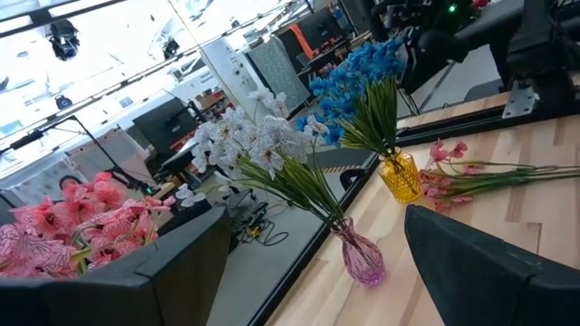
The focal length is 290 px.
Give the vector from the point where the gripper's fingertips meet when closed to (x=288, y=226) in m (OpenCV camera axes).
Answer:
(-0.046, 0.535, 2.557)

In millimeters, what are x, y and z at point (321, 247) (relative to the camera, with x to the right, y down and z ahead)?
(60, 170, 610)

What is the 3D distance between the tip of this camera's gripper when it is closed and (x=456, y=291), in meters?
0.048

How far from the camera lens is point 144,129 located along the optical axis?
3049mm

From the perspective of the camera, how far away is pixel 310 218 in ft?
8.431

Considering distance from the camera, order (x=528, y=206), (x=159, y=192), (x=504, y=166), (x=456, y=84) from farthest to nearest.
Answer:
(x=456, y=84), (x=159, y=192), (x=504, y=166), (x=528, y=206)

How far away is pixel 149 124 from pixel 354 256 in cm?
315.3

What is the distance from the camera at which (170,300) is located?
65 mm

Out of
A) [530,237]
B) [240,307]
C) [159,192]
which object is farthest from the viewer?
[159,192]

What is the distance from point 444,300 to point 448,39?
0.403 m

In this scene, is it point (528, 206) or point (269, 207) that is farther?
point (269, 207)

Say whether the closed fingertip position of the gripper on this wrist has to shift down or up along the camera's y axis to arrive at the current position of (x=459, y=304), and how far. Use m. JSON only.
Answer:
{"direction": "down", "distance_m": 0.018}

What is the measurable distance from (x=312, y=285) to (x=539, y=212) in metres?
0.364

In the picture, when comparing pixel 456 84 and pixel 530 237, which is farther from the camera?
pixel 456 84

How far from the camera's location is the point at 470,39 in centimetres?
85.8

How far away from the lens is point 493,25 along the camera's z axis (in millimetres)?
808

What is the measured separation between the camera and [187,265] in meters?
0.072

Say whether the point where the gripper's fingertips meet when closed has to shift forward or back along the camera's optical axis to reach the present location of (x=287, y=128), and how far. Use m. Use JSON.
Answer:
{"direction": "forward", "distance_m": 0.208}

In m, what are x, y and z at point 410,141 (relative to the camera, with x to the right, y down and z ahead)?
(0.307, -0.063, 0.760)

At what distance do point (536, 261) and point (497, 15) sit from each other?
1004 millimetres

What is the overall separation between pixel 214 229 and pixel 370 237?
508mm

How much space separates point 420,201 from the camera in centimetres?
56.0

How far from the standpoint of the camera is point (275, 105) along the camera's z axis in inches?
14.12

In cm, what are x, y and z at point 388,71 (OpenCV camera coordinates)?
(15.6, -15.4, 47.6)

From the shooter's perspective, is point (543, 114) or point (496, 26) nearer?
point (543, 114)

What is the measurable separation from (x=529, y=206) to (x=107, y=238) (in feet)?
1.679

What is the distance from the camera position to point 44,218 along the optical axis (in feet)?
0.779
